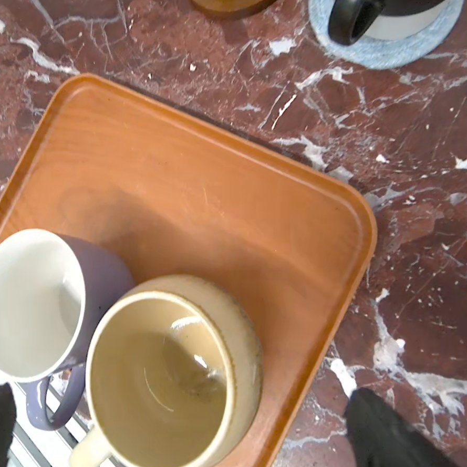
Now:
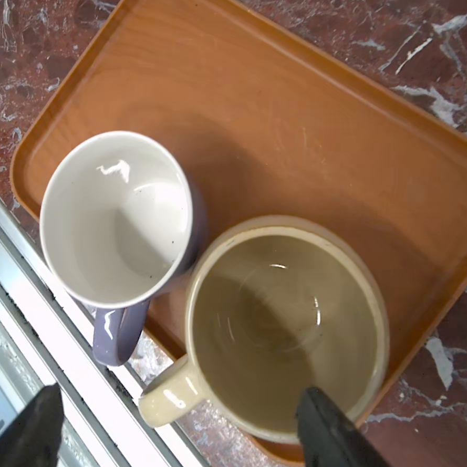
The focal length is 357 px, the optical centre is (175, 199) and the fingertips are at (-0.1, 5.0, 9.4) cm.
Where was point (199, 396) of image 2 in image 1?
[108, 448]
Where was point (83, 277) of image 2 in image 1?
[17, 355]
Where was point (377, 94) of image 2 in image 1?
[254, 150]
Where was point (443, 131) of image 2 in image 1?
[310, 173]
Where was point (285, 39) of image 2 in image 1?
[177, 116]
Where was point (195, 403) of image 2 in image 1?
[105, 457]
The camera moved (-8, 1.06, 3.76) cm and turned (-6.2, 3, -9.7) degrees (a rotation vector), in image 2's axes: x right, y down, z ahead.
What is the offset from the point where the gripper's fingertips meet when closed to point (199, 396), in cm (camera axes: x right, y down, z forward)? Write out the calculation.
Same point in image 1: (108, 448)
Lens distortion: small
Without the rotation = (108, 448) rotated by (6.2, -3, 9.7) degrees = (57, 382)
Disparity in x = 57 - 199 = -142 px
Pixels from centre = 57 - 175 = -118 px
Depth = (focal length × move right - pixels from centre × move ahead) / disparity = (357 × (-8) - (-118) × 3.76) / (-142) = (-2856 - (-443.68)) / (-142) = -2412.32 / (-142) = 17.0 cm
Right of the camera ≈ 1.2 cm
Down from the camera ≈ 8.8 cm
Offset = (right, down, depth) - fingertips = (1.2, 8.8, 17.0) - (-0.1, 5.0, 9.4) = (1.3, 3.8, 7.6) cm
Is that point where the fingertips would close? no
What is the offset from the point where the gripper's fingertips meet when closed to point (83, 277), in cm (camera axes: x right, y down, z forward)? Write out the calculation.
Same point in image 1: (17, 355)
Lens distortion: small
Without the rotation = (17, 355) rotated by (6.2, -3, 9.7) degrees = (-20, 285)
Disparity in x = -20 - 83 = -103 px
Pixels from centre = -20 - 175 = -195 px
Depth = (focal length × move right - pixels from centre × move ahead) / disparity = (357 × (-8) - (-195) × 3.76) / (-103) = (-2856 - (-733.2)) / (-103) = -2122.8 / (-103) = 20.6 cm
Right of the camera ≈ -5.3 cm
Down from the camera ≈ 4.2 cm
Offset = (right, down, depth) - fingertips = (-5.3, 4.2, 20.6) - (-0.1, 5.0, 9.4) = (-5.2, -0.8, 11.2) cm
Is that point where the fingertips would close? no
